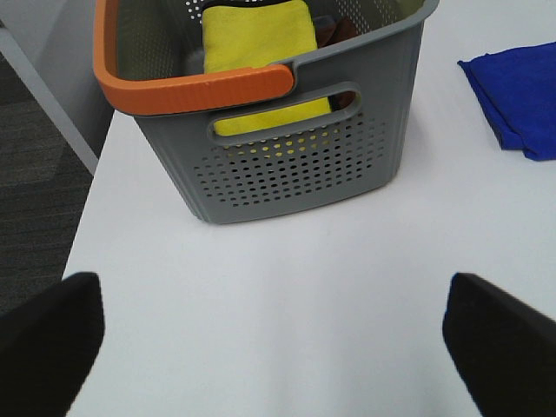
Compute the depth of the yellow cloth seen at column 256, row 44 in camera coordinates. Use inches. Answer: Approx. 19.9in
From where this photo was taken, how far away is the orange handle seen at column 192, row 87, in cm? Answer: Approx. 27.7cm
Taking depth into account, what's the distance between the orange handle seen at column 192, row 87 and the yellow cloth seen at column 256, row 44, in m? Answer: Approx. 0.253m
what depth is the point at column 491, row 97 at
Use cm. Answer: Approx. 46.8cm
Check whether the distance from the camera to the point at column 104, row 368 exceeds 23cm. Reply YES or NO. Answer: YES
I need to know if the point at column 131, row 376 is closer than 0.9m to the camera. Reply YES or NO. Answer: YES
